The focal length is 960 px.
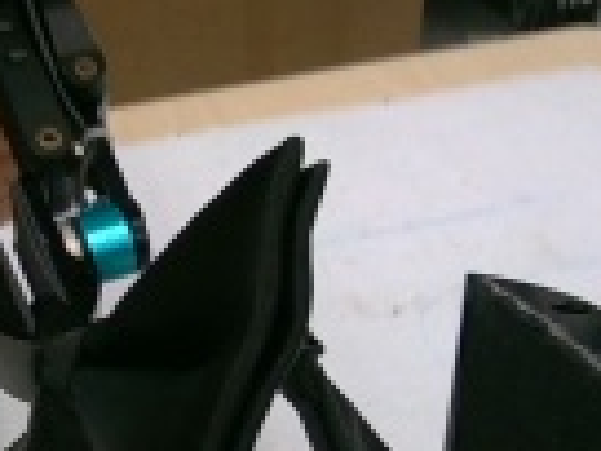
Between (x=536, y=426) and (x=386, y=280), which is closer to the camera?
(x=536, y=426)

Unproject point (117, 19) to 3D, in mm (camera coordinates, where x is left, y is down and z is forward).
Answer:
(374, -417, 1954)

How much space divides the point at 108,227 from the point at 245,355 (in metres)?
0.093

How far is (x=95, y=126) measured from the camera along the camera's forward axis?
0.672 feet

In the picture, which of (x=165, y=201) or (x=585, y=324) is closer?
(x=585, y=324)

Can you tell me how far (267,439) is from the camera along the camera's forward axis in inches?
14.58

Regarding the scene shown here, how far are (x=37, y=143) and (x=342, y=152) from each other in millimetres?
378

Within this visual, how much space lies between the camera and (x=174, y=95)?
208.1cm

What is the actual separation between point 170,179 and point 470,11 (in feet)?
6.698

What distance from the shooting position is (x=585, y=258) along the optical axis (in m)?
0.479

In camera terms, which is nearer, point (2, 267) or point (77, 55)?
point (2, 267)

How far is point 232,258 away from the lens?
0.363 ft

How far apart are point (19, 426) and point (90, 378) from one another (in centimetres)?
25.3

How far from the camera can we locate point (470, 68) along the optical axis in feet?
2.264

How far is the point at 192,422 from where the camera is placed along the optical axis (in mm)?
103

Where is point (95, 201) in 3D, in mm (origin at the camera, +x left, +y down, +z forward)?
(43, -5, 197)

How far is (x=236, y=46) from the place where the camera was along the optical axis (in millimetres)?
2089

